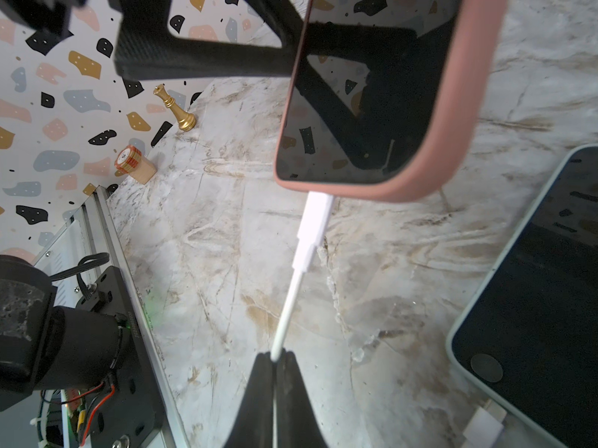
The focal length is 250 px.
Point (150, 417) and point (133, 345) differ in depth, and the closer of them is point (150, 417).
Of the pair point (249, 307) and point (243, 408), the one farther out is point (249, 307).
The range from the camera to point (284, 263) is 0.218 metres.
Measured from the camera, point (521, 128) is 0.193 metres away.
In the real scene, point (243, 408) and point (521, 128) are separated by 0.240 metres, point to point.
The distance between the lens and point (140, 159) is 0.348 metres.
